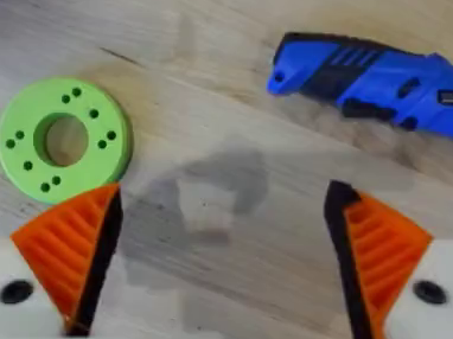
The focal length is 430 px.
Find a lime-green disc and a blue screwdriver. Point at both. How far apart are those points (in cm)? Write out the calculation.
Lime-green disc: at (57, 98), depth ≈ 29.8 cm
Blue screwdriver: at (402, 88), depth ≈ 27.6 cm
Offset across the image ≈ 22.8 cm
Depth offset = 29.8 − 27.6 = 2.2 cm
Distance = √(offset across the image² + depth offset²) = √(22.8² + 2.2²) = 22.9 cm
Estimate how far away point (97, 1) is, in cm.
31.9
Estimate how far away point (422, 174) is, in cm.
31.9
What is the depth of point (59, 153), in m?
0.31
